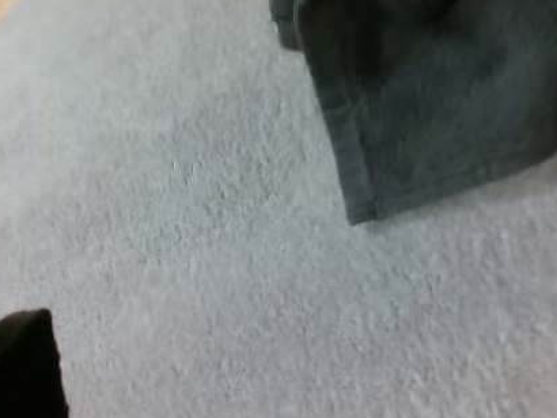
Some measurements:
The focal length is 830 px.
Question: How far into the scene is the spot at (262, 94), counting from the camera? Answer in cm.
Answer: Approx. 36.4 cm.

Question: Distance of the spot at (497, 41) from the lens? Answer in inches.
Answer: Approx. 10.8 in.

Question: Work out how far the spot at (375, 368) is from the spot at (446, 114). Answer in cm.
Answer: Approx. 9.6 cm.

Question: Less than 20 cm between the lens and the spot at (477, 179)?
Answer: No.

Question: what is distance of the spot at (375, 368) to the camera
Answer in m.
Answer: Approx. 0.305 m.

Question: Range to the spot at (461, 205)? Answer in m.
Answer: Approx. 0.289 m.

